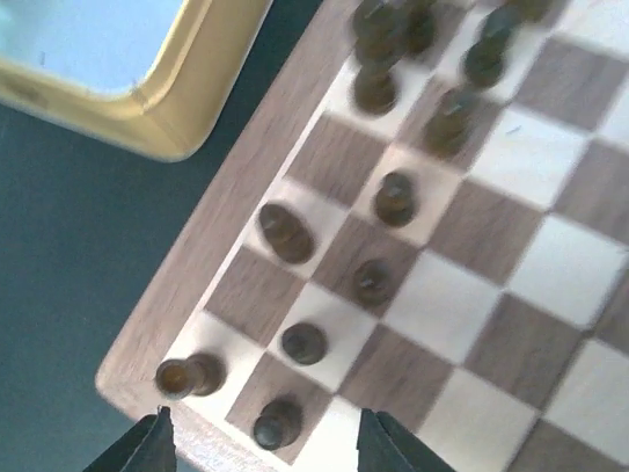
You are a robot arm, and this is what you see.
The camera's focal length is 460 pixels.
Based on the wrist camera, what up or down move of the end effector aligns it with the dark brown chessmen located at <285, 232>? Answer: 1.0 inches up
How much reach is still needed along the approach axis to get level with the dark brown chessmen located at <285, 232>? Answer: ~2.3 inches
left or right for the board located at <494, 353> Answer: right
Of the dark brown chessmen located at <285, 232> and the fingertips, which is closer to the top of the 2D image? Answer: the dark brown chessmen located at <285, 232>
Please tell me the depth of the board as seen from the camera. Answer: ~6.0 inches
